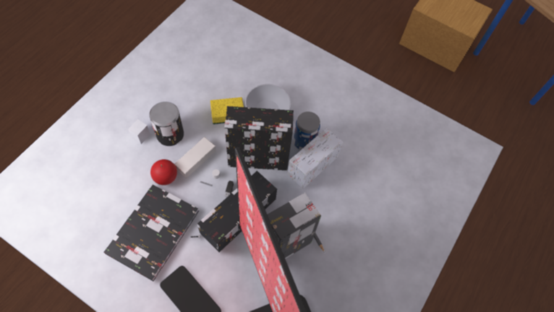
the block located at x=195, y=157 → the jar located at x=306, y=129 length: 0.3m
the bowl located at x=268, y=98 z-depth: 1.4m
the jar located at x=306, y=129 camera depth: 1.2m
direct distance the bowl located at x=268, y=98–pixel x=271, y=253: 0.7m
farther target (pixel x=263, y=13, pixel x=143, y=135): pixel x=263, y=13
